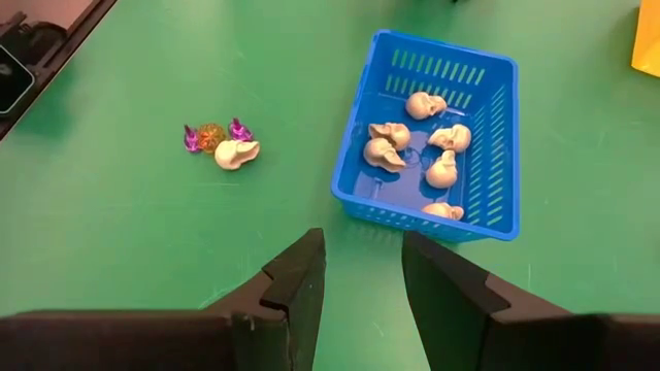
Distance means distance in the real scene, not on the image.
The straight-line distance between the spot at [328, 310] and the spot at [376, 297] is 3.5 cm.
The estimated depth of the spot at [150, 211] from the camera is 24.7 cm.
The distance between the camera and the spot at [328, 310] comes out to 22.2 cm.
